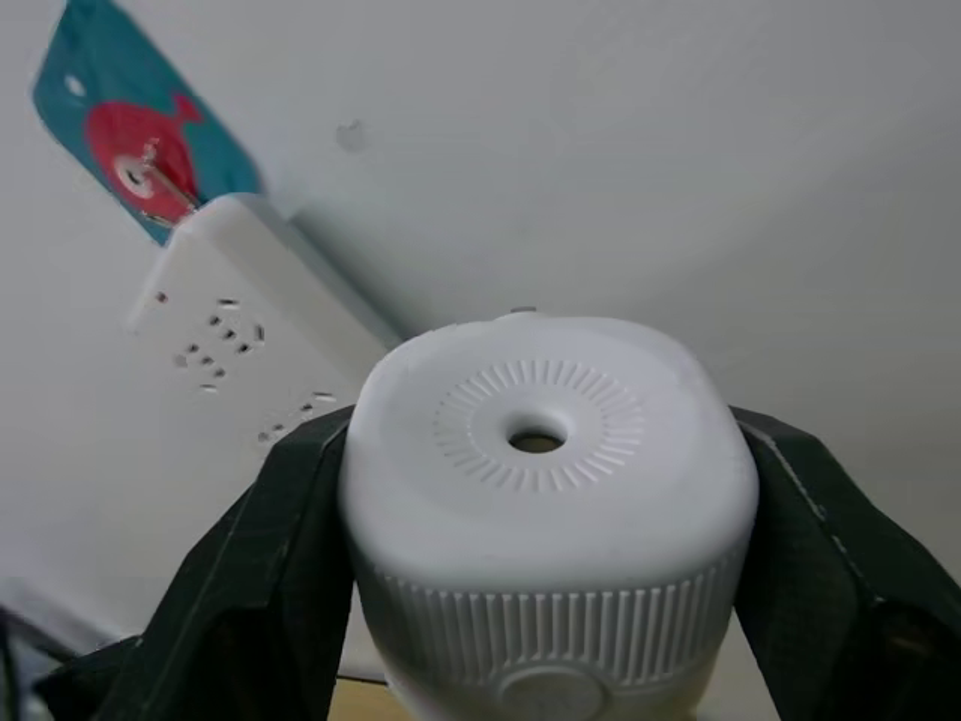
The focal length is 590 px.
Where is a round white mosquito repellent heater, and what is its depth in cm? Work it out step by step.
Location: (548, 481)
Edges: (344, 516), (753, 516)
Apparent span = 753 - 344 = 409 px
Real span ≈ 5.0 cm
Depth = focal length × real span / apparent span = 590 × 5.0 / 409 = 7.2 cm
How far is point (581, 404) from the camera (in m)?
0.089
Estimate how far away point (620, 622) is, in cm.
6.6
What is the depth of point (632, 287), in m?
0.180
